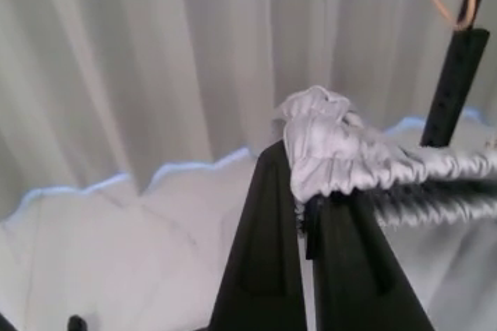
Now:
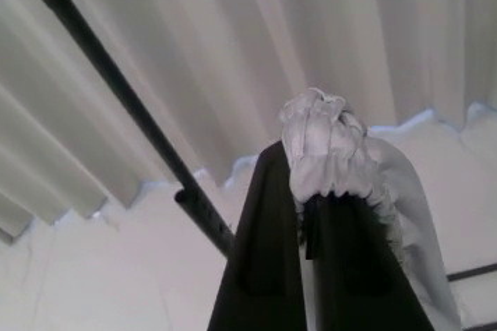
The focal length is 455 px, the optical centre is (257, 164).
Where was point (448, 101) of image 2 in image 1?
[262, 138]
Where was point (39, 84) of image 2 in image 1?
out of view
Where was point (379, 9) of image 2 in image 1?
[189, 27]
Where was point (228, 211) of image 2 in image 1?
[5, 249]
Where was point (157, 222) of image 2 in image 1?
out of view
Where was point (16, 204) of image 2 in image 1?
out of view
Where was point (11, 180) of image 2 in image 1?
out of view
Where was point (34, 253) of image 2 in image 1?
out of view
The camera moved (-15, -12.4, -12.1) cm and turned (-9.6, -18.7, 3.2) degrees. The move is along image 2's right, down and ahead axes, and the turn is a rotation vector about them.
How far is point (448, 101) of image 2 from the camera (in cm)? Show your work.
In image 1: (262, 138)
Lens distortion: small
Without the rotation = (262, 138) rotated by (9.6, 18.7, -3.2) degrees = (415, 51)
Shift in y = 51 - 101 = -50 px
Pixels from centre = 51 - 164 = -113 px
Depth = (focal length * move down - pixels from centre * move ahead) / shift = (455 * (-12.4) - (-113) * (-12.1)) / (-50) = (-5642 - 1367.3) / (-50) = -7009.3 / (-50) = 140.2 cm
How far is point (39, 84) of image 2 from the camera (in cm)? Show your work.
In image 1: out of view, so can't triangulate
Estimated depth: about 131.2 cm
